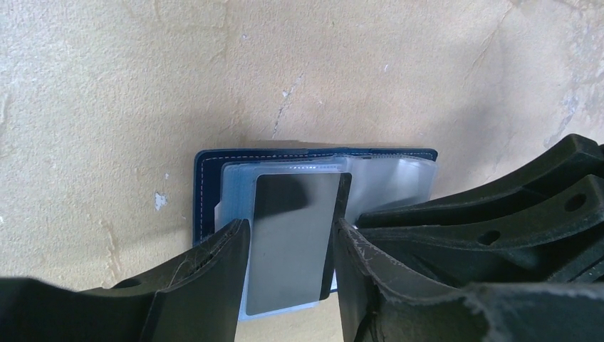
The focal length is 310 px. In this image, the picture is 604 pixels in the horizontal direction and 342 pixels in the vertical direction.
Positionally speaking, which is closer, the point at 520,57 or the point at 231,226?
the point at 231,226

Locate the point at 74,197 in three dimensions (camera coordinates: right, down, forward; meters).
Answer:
(-0.096, 0.010, 0.125)

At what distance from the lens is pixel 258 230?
0.157 metres

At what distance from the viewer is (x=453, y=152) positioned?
0.741ft

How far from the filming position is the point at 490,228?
0.445ft

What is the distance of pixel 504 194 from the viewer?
0.146 m

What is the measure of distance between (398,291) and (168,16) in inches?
4.96

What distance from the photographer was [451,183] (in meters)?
0.238

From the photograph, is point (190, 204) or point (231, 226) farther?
point (190, 204)

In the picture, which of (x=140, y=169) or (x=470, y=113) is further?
(x=470, y=113)

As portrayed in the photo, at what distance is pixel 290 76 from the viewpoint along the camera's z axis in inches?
5.90

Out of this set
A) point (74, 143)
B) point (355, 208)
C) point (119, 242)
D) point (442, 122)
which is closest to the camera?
point (74, 143)

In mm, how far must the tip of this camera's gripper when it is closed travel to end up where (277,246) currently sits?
23

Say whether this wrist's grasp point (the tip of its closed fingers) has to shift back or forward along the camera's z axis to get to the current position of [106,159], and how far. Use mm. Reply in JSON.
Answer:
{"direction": "back", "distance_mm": 22}

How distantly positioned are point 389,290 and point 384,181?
13.3 cm

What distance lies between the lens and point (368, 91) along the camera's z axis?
0.174 m

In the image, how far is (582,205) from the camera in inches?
4.44

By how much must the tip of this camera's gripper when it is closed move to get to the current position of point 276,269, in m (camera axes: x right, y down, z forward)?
(-0.009, 0.028, 0.021)

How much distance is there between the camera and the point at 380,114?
0.601ft

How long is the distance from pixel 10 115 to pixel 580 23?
367mm

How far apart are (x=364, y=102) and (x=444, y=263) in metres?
0.095

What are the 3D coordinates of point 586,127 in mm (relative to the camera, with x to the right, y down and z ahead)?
(286, -47, 310)

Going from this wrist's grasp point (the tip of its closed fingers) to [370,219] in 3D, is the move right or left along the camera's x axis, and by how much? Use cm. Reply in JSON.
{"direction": "right", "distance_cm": 4.7}

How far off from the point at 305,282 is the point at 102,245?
0.107m

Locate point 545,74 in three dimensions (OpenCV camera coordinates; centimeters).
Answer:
(19.4, -8.1, 24.6)

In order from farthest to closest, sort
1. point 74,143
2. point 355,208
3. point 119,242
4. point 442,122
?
point 442,122, point 355,208, point 119,242, point 74,143
